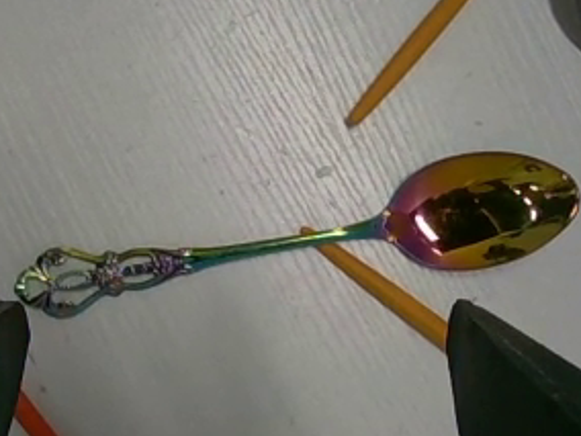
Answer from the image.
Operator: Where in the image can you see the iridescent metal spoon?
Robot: (289, 240)
